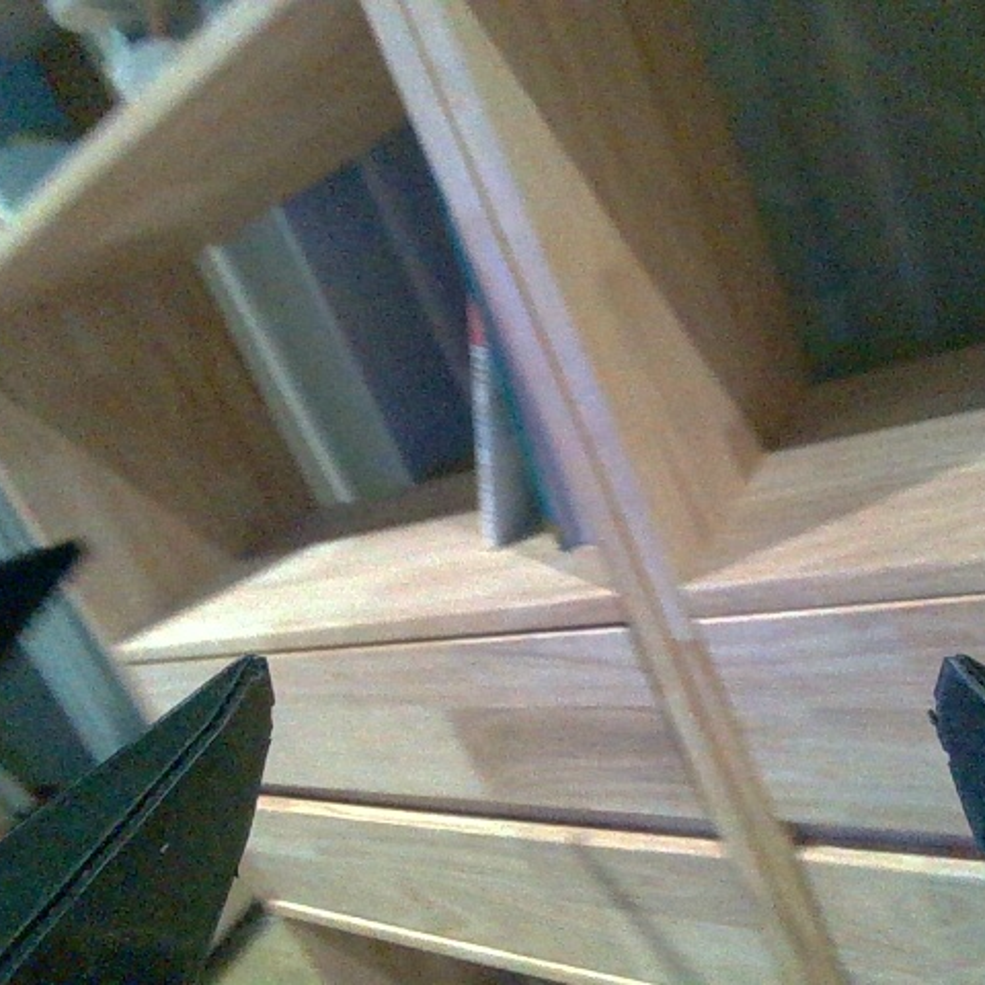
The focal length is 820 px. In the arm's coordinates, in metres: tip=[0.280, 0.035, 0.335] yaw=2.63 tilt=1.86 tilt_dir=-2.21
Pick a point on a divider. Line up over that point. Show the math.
Divider: at (696, 678)
Spot straight below the gripper: below the picture
Offset right in the picture ≈ 0.023 m
Offset up in the picture ≈ 0.294 m
Picture right, in the arm's axes = (cos(yaw), sin(yaw)) = (cos(2.63), sin(2.63)) = (-0.872, 0.490)
Picture up, in the arm's axes = (-sin(yaw), cos(yaw)) = (-0.490, -0.872)
Move = offset right * picture right + offset up * picture up = 0.023 * (-0.872, 0.490) + 0.294 * (-0.490, -0.872) = (-0.164, -0.245) m
Goal = tip + move = (0.280, 0.035) + (-0.164, -0.245) = (0.116, -0.210) m
Distance to move = sqrt((-0.164)^2 + (-0.245)^2) = 0.295 m
Lined up already (within 0.02 m)? 0.295 >= 0.02, so no
